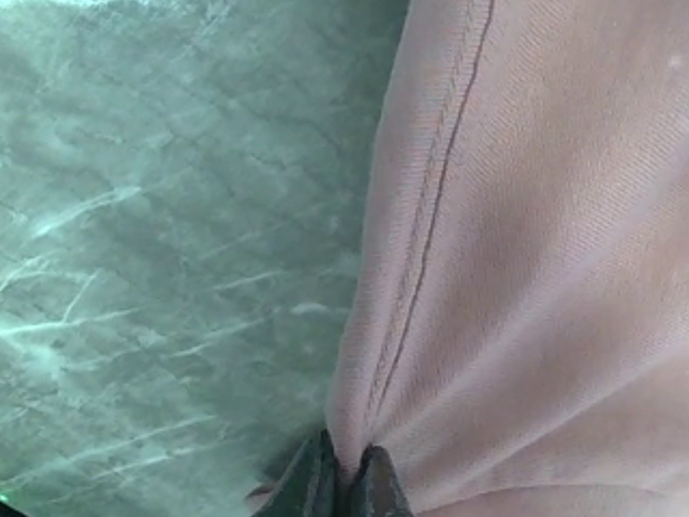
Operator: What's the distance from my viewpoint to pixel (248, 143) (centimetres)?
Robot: I'd say 18 cm.
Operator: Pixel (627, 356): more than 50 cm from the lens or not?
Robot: No.
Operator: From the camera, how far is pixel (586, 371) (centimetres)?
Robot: Pixel (586, 371) sits about 21 cm away.
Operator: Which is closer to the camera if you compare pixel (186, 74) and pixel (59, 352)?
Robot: Pixel (186, 74) is closer.
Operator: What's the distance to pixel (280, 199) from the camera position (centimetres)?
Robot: The depth is 19 cm.
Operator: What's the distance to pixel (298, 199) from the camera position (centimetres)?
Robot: I'd say 19 cm.
